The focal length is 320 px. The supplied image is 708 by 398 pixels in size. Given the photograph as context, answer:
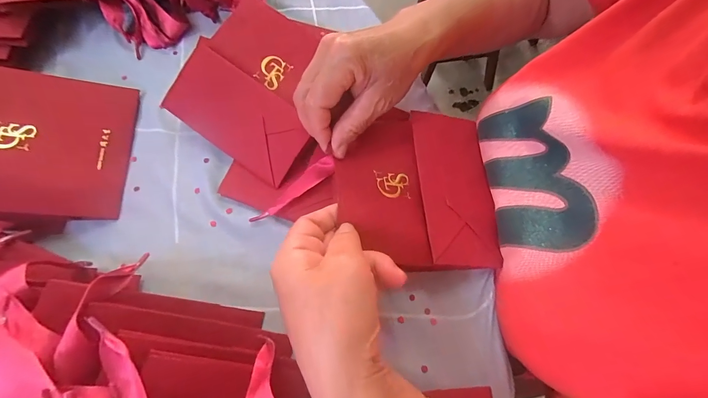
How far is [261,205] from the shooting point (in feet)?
0.96

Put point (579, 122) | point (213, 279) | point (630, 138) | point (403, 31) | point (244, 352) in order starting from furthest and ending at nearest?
point (213, 279) > point (403, 31) > point (244, 352) > point (579, 122) > point (630, 138)

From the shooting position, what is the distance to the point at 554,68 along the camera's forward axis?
231 millimetres

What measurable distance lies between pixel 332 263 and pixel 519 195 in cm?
15.1

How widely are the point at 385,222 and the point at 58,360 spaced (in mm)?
208

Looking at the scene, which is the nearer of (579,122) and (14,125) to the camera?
(579,122)

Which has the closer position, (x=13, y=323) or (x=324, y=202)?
(x=13, y=323)

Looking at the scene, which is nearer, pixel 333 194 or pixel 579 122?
pixel 579 122

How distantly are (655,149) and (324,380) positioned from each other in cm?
19.6

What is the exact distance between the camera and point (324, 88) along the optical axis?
9.09 inches

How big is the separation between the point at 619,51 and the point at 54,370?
14.57 inches

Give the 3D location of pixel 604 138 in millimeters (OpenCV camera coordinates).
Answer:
(141, -34, 182)

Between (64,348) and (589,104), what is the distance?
331 mm

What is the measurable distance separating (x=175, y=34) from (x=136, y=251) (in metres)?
0.24

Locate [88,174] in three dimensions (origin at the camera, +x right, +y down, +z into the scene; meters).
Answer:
(-0.248, -0.022, 0.303)

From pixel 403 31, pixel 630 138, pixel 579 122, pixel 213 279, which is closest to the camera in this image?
pixel 630 138

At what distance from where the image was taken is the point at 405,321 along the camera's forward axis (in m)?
0.26

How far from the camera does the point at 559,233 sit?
210 millimetres

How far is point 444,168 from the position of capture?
0.934 feet

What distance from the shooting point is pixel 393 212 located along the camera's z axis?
25.2 cm

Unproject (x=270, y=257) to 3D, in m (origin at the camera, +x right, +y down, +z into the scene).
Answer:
(-0.073, 0.050, 0.281)

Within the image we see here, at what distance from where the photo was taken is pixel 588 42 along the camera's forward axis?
21.3 centimetres

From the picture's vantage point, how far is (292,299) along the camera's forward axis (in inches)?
6.86
